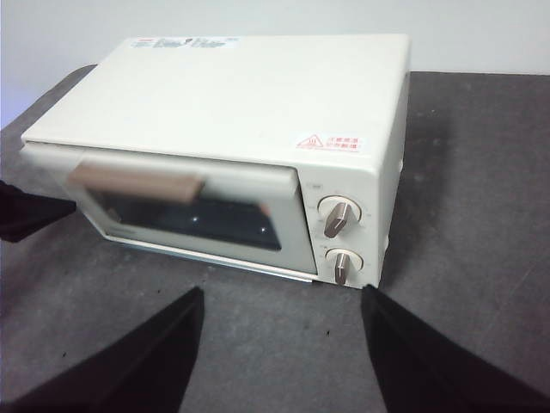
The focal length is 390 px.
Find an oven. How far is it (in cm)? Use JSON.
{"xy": [241, 103], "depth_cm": 36.4}
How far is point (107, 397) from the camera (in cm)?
6.8
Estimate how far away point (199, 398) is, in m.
0.39
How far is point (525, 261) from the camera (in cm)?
43.4
